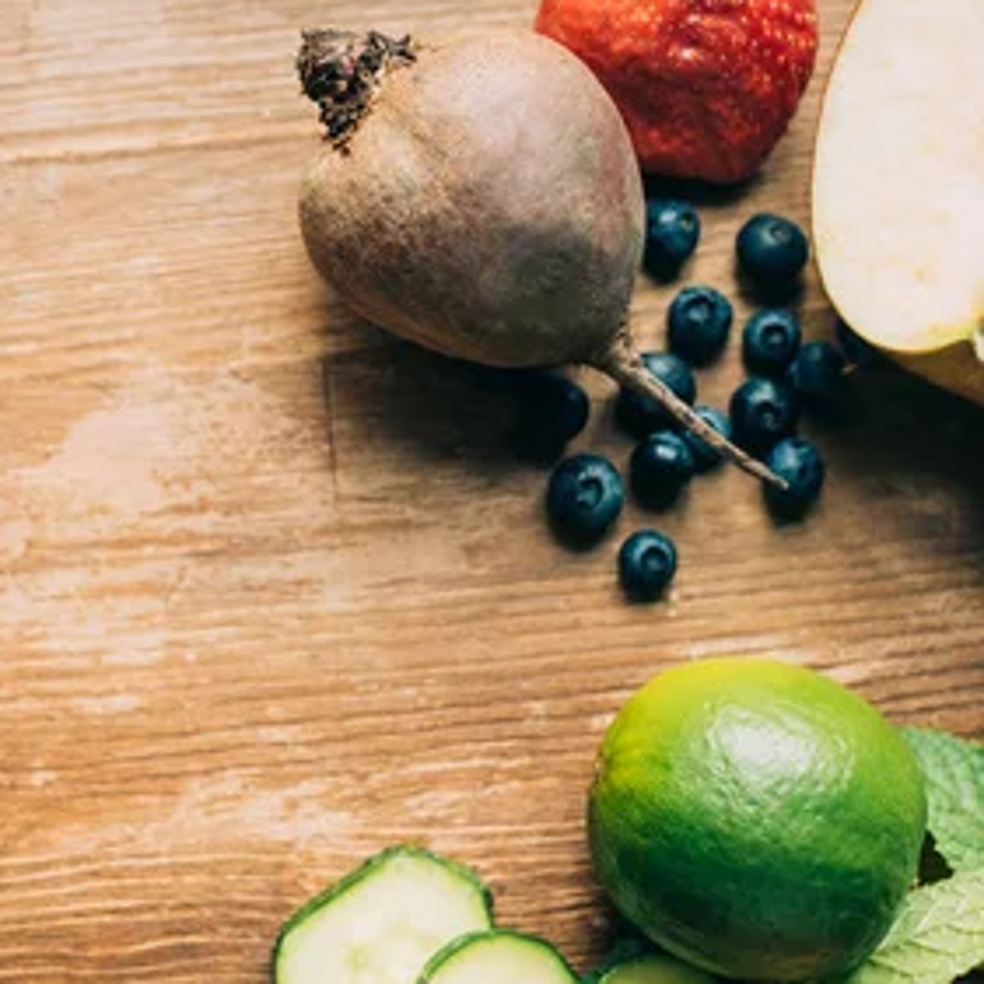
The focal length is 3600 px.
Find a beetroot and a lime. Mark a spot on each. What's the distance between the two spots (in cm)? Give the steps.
Beetroot: pixel (481, 204), depth ≈ 58.6 cm
Lime: pixel (758, 821), depth ≈ 56.9 cm
Offset in the image plane ≈ 10.6 cm
Depth offset = 58.6 - 56.9 = 1.7 cm
Straight-line distance = sqrt(offset in the image plane^2 + depth offset^2) = sqrt(10.6^2 + 1.7^2) = 10.7 cm
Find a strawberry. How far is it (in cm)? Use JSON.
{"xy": [691, 22], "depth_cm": 60.7}
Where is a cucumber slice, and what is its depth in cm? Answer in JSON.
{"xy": [372, 957], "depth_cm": 60.1}
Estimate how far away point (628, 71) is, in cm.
61.3
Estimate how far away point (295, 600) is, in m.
0.62
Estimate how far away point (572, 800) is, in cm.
61.2
